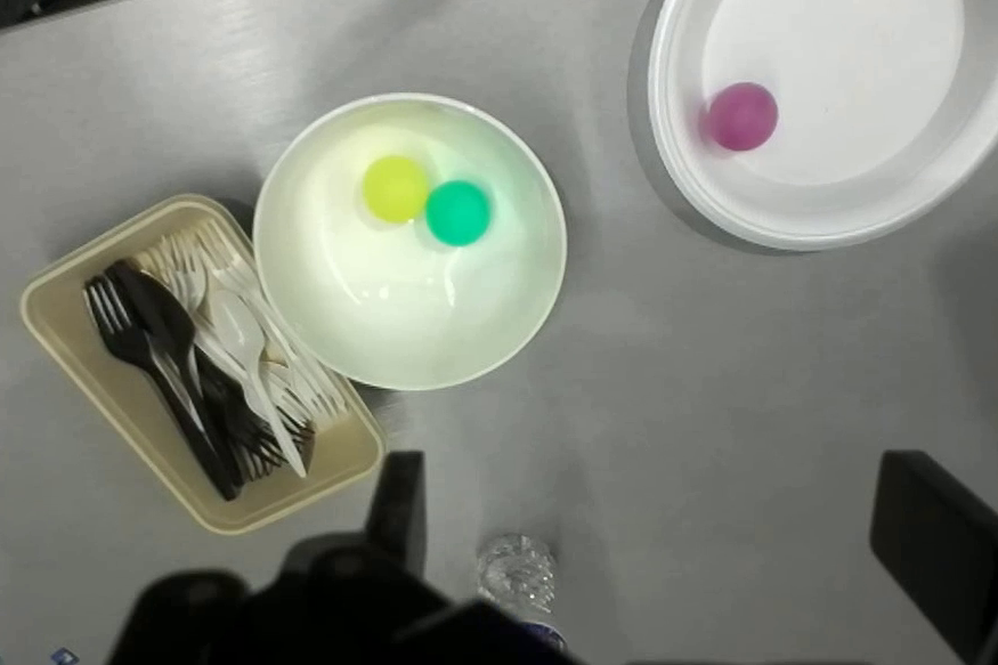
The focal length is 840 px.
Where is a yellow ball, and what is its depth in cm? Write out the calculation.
Position in the image: (396, 187)
Opposite edges: (395, 155), (395, 224)
Size in pixels = 224 - 155 = 69 px
True size ~ 4.0 cm
Depth = focal length * true size / size in pixels = 840 * 4.0 / 69 = 48.7 cm
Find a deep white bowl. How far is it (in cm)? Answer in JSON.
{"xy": [413, 347], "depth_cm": 53.5}
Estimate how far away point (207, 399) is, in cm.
58.3
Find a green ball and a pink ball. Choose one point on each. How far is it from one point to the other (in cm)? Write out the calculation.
Green ball: at (459, 212), depth ~ 49.8 cm
Pink ball: at (740, 118), depth ~ 48.6 cm
Gap across the image ~ 17.2 cm
Depth gap = 49.8 - 48.6 = 1.2 cm
Total distance = sqrt(gap across the image**2 + depth gap**2) = sqrt(17.2**2 + 1.2**2) = 17.2 cm
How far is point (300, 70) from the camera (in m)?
0.494
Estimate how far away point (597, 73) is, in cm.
50.3
